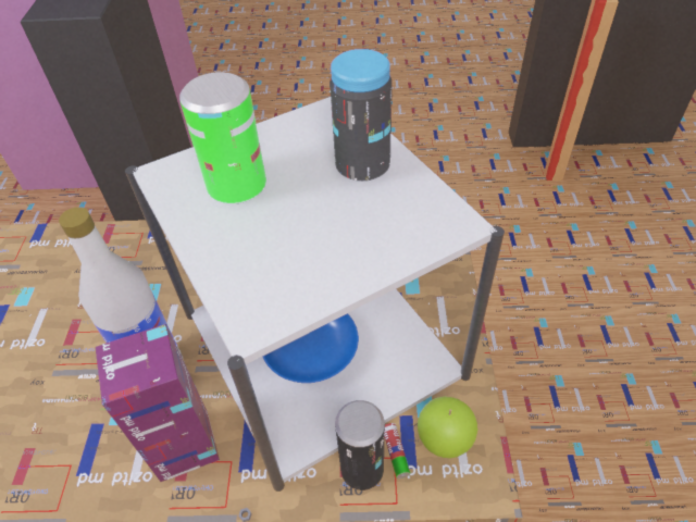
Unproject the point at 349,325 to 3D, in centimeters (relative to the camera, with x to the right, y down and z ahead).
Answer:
(0.2, 9.1, 82.4)

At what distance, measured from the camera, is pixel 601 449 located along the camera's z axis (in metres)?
1.54

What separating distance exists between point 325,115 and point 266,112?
1976 millimetres

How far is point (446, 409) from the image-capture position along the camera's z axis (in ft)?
2.28

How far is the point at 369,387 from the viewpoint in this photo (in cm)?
78.1

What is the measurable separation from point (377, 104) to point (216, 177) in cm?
17.8

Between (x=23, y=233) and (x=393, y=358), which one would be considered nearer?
(x=393, y=358)

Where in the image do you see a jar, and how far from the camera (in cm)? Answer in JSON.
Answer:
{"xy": [361, 113], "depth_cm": 56.8}

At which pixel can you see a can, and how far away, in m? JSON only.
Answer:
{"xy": [224, 136], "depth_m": 0.555}

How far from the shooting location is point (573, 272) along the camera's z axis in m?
1.94

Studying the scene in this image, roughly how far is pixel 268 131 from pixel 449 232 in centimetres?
26.7

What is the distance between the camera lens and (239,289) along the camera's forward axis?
1.795 feet

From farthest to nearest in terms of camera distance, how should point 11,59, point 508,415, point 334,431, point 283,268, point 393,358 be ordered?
point 11,59, point 508,415, point 393,358, point 334,431, point 283,268

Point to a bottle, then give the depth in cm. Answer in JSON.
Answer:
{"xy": [110, 283], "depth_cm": 64.8}

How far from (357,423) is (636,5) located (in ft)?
6.30

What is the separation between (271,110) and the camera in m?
2.62

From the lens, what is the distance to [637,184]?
2209 millimetres

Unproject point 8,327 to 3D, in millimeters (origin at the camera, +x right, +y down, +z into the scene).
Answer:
(-515, 101, 883)

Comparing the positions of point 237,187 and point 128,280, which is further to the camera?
point 128,280

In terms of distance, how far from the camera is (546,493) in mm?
1473

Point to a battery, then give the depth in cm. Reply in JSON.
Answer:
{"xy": [396, 451], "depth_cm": 71.4}
